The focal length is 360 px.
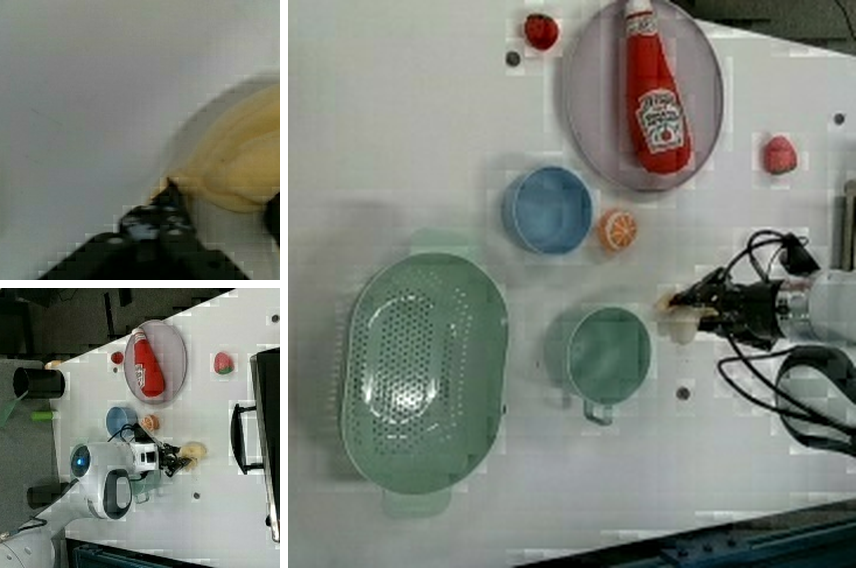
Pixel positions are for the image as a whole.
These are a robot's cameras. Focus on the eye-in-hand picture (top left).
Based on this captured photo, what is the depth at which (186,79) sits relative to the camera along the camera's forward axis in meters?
0.17

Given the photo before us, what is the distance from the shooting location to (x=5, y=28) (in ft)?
0.58

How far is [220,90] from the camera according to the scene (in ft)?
0.56

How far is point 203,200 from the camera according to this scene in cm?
16.7

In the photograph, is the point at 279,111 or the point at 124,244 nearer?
the point at 124,244

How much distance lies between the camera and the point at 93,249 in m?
0.10

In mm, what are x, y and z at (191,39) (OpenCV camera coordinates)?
(25, -49, 173)

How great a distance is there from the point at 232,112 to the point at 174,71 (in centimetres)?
3.4

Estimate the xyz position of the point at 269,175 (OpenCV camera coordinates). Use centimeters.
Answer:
(5.7, 1.6, 15.6)

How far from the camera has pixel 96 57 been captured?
174 mm

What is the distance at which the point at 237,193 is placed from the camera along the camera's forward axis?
0.16 meters

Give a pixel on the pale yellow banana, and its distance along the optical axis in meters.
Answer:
(272,140), 0.160 meters

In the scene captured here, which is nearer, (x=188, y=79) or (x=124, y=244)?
(x=124, y=244)

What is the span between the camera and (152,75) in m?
0.17

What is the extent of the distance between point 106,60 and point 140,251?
3.87 inches

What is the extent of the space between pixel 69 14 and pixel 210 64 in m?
0.07

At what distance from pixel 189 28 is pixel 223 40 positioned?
0.057ft
